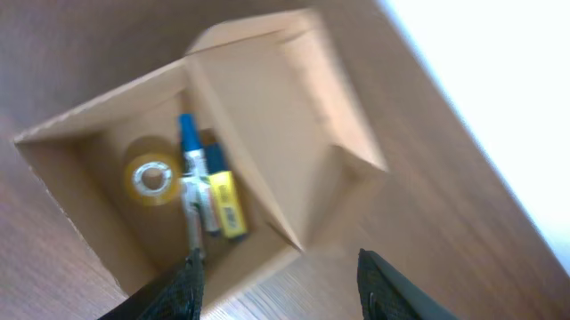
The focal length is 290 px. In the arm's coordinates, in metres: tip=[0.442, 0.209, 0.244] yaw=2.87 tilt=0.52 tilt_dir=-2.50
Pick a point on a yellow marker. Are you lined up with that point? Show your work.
Yellow marker: at (223, 186)
Spot straight below the gripper: (213, 185)
Error right in the image: about 0.011 m
Error up in the image: about -0.001 m
Image right, in the arm's axes = (cos(yaw), sin(yaw)) = (cos(2.87), sin(2.87)) = (-0.963, 0.268)
Image up, in the arm's axes = (-sin(yaw), cos(yaw)) = (-0.268, -0.963)
Move = error right * image right + error up * image up = 0.011 * (-0.963, 0.268) + (-0.001) * (-0.268, -0.963) = (-0.010, 0.004) m
Target = tip + move = (0.442, 0.209) + (-0.010, 0.004) = (0.432, 0.213) m
Distance to move = sqrt((-0.010)^2 + 0.004^2) = 0.011 m
Lined up (within 0.02 m)? 0.011 < 0.02, so yes
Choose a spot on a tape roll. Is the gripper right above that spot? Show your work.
Tape roll: at (153, 174)
Spot straight below the gripper: (213, 185)
Error right in the image: about -0.062 m
Error up in the image: about 0.012 m
Image right, in the arm's axes = (cos(yaw), sin(yaw)) = (cos(2.87), sin(2.87)) = (-0.963, 0.268)
Image up, in the arm's axes = (-sin(yaw), cos(yaw)) = (-0.268, -0.963)
Move = error right * image right + error up * image up = -0.062 * (-0.963, 0.268) + 0.012 * (-0.268, -0.963) = (0.056, -0.028) m
Target = tip + move = (0.442, 0.209) + (0.056, -0.028) = (0.498, 0.181) m
Distance to move = sqrt(0.056^2 + (-0.028)^2) = 0.063 m
Lined up (within 0.02 m)? 0.063 >= 0.02, so no
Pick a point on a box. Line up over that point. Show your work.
Box: at (256, 79)
Spot straight below the gripper: (213, 185)
Error right in the image: about 0.033 m
Error up in the image: about 0.104 m
Image right, in the arm's axes = (cos(yaw), sin(yaw)) = (cos(2.87), sin(2.87)) = (-0.963, 0.268)
Image up, in the arm's axes = (-sin(yaw), cos(yaw)) = (-0.268, -0.963)
Move = error right * image right + error up * image up = 0.033 * (-0.963, 0.268) + 0.104 * (-0.268, -0.963) = (-0.060, -0.091) m
Target = tip + move = (0.442, 0.209) + (-0.060, -0.091) = (0.382, 0.118) m
Distance to move = sqrt((-0.060)^2 + (-0.091)^2) = 0.109 m
Lined up to begin with (within 0.02 m)? 0.109 >= 0.02, so no
